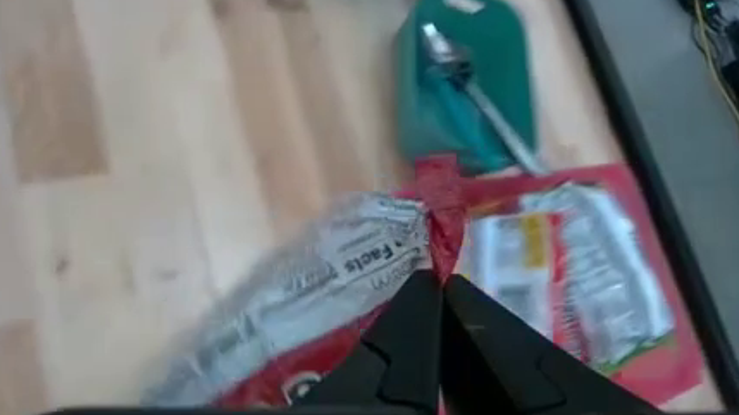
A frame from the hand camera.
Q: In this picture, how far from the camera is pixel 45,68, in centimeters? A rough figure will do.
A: about 33 centimeters
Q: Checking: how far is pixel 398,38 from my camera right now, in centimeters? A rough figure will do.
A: about 46 centimeters
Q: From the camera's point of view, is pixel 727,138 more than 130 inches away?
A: no
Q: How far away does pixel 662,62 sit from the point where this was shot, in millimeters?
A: about 2473 millimeters
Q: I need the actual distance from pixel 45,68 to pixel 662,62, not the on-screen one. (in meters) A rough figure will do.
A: about 2.69 meters
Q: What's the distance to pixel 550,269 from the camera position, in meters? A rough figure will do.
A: about 0.35 meters
